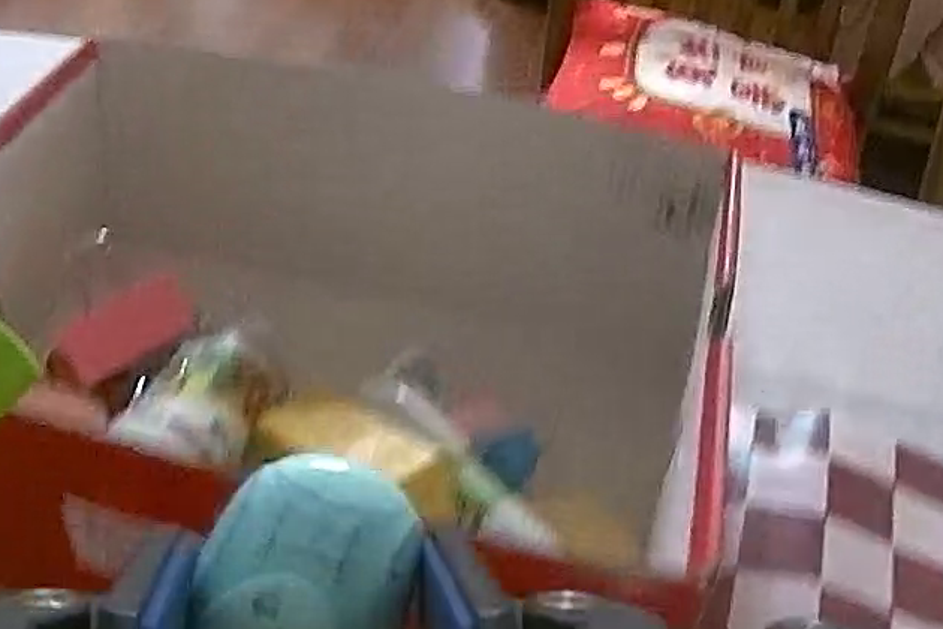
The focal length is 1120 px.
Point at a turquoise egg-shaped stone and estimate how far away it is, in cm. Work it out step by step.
Location: (313, 583)
Edge pixels: (200, 557), (407, 613)
Apparent span = sqrt((407 - 200)**2 + (613 - 557)**2) = 214 px
Physical span ~ 2.6 cm
Depth = focal length * physical span / apparent span = 1120 * 2.6 / 214 = 13.6 cm
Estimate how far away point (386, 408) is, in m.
0.386
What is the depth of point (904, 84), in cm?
170.2
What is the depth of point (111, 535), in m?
0.311
